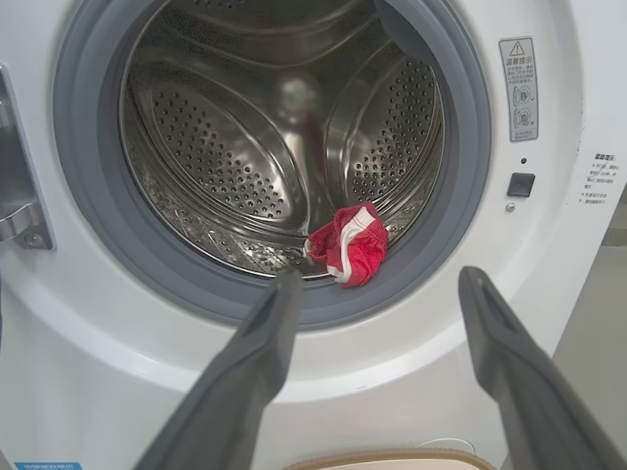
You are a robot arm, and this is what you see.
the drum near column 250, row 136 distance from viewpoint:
0.635 m
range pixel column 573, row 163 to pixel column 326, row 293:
0.259 m
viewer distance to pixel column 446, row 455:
0.431 m
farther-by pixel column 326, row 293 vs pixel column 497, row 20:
0.145 m
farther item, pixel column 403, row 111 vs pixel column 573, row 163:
Pixel column 403, row 111
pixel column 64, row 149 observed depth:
0.304 m
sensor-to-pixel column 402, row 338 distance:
0.402 m
